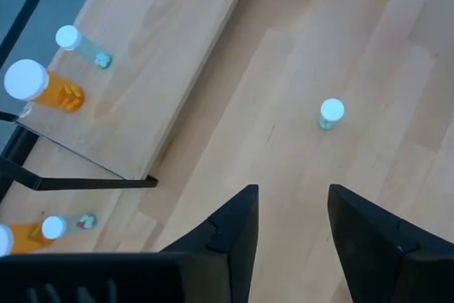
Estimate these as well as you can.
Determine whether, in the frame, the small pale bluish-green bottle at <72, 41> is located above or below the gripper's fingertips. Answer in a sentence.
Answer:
The small pale bluish-green bottle at <72, 41> appears above the gripper's fingertips in the frame.
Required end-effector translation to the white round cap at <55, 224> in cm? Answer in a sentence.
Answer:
Expressed in the hand's own frame, the displacement to the white round cap at <55, 224> is 26.6 cm to the left, 13.8 cm down and 18.1 cm forward.
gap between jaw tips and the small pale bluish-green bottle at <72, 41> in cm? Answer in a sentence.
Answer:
The straight-line distance between the gripper tips and the small pale bluish-green bottle at <72, 41> is 33.7 cm.
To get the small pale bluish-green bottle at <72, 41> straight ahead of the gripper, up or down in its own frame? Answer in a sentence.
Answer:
For pointing at the small pale bluish-green bottle at <72, 41>, the required vertical shift in gripper coordinates is up.
